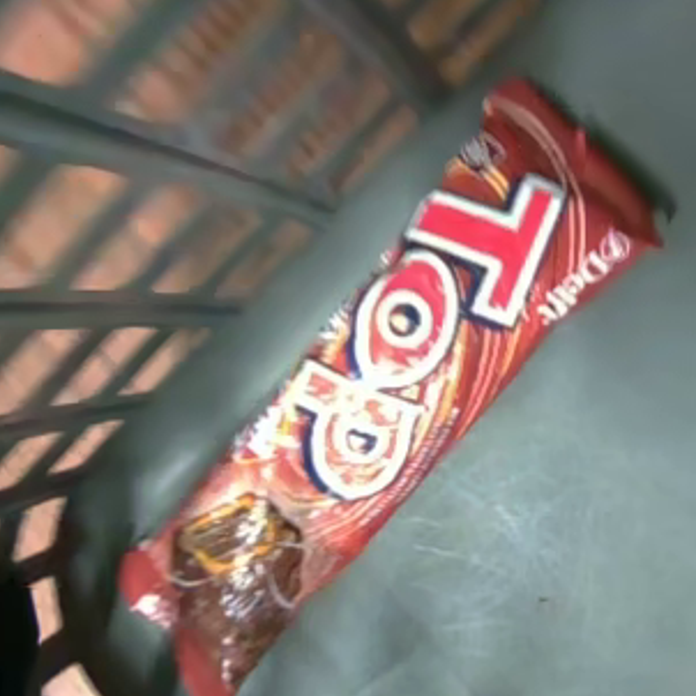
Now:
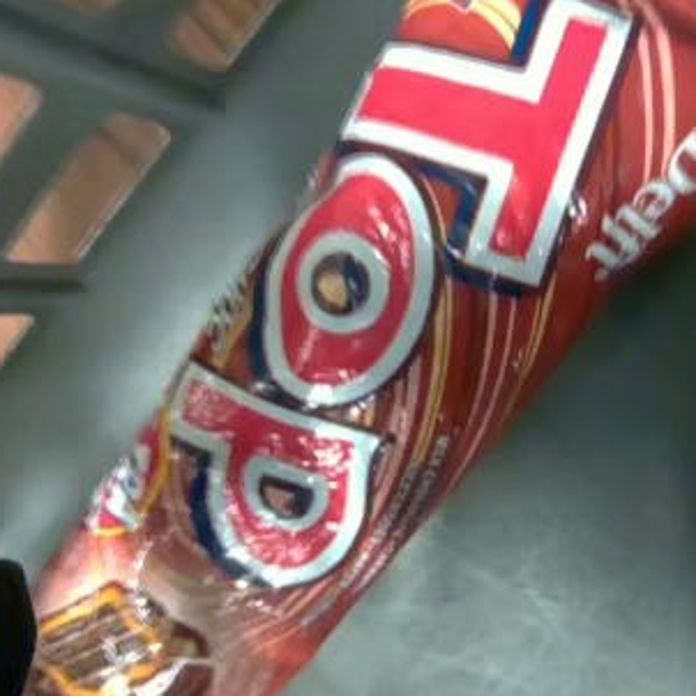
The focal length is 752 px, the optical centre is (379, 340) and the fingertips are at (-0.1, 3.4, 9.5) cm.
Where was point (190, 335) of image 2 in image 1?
[302, 344]
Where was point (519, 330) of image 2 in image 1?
[501, 350]
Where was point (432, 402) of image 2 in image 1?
[450, 388]
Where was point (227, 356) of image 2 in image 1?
[333, 357]
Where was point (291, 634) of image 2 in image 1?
[353, 531]
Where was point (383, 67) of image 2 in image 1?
[433, 203]
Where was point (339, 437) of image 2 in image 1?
[396, 406]
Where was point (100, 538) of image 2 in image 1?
[241, 465]
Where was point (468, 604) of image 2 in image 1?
[461, 517]
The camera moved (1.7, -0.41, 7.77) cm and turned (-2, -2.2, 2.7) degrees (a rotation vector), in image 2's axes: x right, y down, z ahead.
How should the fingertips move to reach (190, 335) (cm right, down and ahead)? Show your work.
In image 1: (302, 344)
Lens distortion: small
Corrected for the turn = (302, 344) rotated by (2, 2.2, -2.7) degrees = (331, 321)
Parallax in x = 331 − 190 = 141 px
Pixels from centre = 331 − 379 = -48 px
Depth = (focal length × move right − pixels from centre × move ahead) ÷ parallax = (752 × 1.7 − (-48) × 7.77) ÷ 141 = (1278.4 − (-372.96)) ÷ 141 = 1651.36 ÷ 141 = 11.7 cm
Right of the camera = (x − centre x) × depth ÷ focal length = (190 − 379) × 11.7 ÷ 752 = -2.9 cm
Down from the camera = (y − centre y) × depth ÷ focal length = (335 − 340) × 11.7 ÷ 752 = -0.1 cm
From the fingertips = (right, down, depth) − fingertips = (-2.9, -0.1, 11.7) − (-0.1, 3.4, 9.5) = (-2.8, -3.5, 2.2) cm
If I closed now, would that point be between the fingertips? no
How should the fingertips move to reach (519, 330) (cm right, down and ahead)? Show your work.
In image 1: (501, 350)
Lens distortion: small
Corrected for the turn = (501, 350) rotated by (2, 2.2, -2.7) degrees = (531, 317)
Parallax in y = 317 − 330 = -13 px
Pixels from centre = 317 − 340 = -23 px
Depth = (focal length × move down − pixels from centre × move ahead) ÷ parallax = (752 × (-0.41) − (-23) × 7.77) ÷ (-13) = (-308.32 − (-178.71)) ÷ (-13) = -129.61 ÷ (-13) = 10.0 cm
Right of the camera = (x − centre x) × depth ÷ focal length = (519 − 379) × 10.0 ÷ 752 = 1.9 cm
Down from the camera = (y − centre y) × depth ÷ focal length = (330 − 340) × 10.0 ÷ 752 = -0.1 cm
From the fingertips = (right, down, depth) − fingertips = (1.9, -0.1, 10.0) − (-0.1, 3.4, 9.5) = (2.0, -3.5, 0.5) cm
If I closed now, would that point be between the fingertips? no
